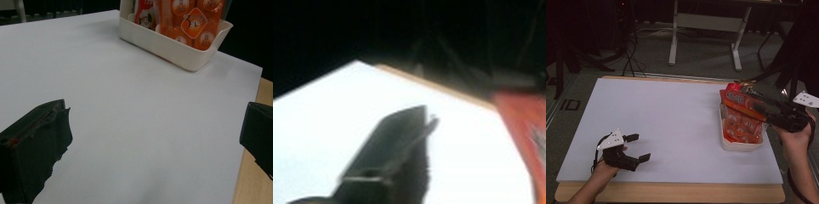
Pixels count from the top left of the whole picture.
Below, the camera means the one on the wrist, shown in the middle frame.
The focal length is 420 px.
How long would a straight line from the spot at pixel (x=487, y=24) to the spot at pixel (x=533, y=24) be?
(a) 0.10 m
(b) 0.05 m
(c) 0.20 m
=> c
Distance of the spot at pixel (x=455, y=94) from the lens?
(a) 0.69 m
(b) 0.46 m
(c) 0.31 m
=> a
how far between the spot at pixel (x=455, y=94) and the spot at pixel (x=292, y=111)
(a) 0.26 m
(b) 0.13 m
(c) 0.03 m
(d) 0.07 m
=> a
